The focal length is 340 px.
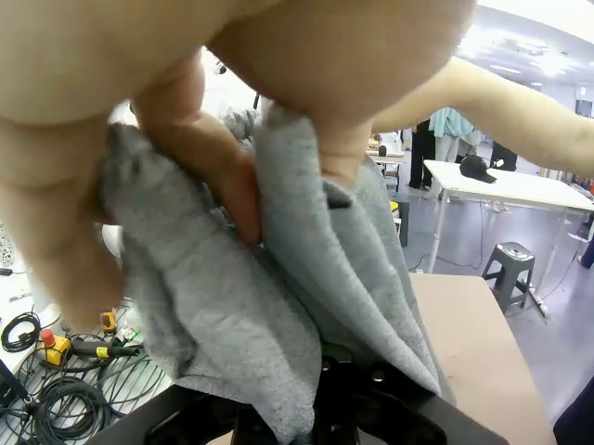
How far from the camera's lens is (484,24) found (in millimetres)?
3964

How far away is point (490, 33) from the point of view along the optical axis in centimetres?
424.2

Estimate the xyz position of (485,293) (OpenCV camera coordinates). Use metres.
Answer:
(0.497, 0.161, 0.784)

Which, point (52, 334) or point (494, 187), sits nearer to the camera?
point (52, 334)

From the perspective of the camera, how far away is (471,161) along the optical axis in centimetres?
177.7

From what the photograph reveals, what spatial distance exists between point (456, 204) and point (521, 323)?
2.360 m

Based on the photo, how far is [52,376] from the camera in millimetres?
631

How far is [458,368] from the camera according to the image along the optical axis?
0.567 meters

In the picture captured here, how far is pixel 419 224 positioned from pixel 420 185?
1.117 metres

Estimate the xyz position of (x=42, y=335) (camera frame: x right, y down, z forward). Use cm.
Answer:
(-66.0, 26.6, 66.3)

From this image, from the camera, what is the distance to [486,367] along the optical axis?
55.8cm

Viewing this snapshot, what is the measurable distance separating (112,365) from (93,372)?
0.186ft

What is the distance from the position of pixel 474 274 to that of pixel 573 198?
3.556 feet

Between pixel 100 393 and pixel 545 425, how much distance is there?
0.917m

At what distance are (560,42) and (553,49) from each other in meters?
0.375

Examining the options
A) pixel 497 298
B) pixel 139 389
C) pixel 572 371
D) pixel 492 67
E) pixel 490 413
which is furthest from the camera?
pixel 492 67

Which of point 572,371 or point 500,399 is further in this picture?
point 572,371

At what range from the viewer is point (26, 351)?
625 mm

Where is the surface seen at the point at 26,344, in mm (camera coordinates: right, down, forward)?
(-709, 293, 638)

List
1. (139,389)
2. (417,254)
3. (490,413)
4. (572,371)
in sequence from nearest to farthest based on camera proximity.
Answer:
(490,413) → (139,389) → (572,371) → (417,254)

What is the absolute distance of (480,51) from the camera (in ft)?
15.830

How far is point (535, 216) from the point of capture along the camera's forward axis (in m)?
3.652

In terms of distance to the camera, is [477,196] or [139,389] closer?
[139,389]
